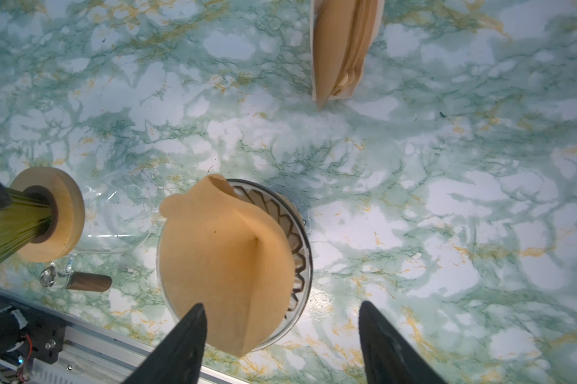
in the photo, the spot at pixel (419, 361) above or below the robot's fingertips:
below
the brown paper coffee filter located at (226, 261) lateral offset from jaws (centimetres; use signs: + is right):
-4.4
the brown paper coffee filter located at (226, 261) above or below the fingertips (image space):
above
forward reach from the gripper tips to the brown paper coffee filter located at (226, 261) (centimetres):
7.4
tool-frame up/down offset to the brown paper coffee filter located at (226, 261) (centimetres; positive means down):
4.2
